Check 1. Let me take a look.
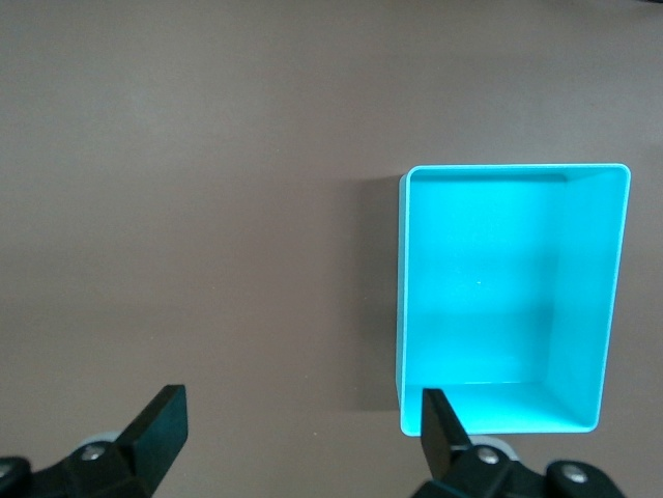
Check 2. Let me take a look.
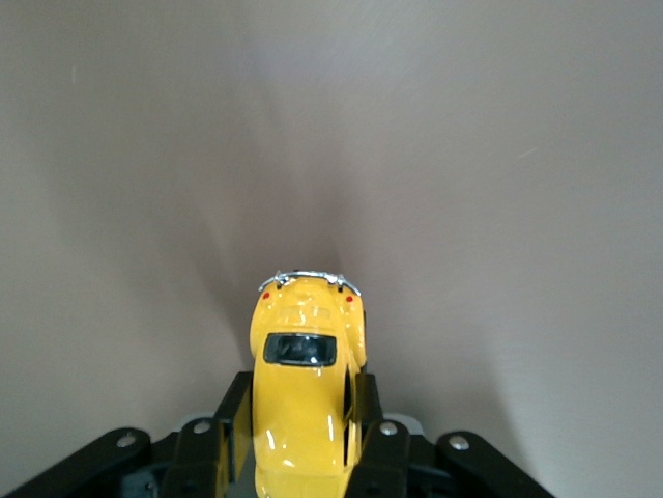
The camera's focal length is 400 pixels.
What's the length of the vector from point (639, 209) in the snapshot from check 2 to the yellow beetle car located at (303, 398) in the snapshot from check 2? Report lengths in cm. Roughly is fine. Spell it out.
Seventeen centimetres
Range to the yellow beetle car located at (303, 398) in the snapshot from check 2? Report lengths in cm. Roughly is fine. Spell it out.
Fourteen centimetres
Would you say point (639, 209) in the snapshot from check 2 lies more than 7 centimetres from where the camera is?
Yep
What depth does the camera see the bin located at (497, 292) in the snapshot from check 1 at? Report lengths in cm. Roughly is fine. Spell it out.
Fifty-five centimetres
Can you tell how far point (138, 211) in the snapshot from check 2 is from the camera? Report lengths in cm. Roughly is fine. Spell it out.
Eighteen centimetres
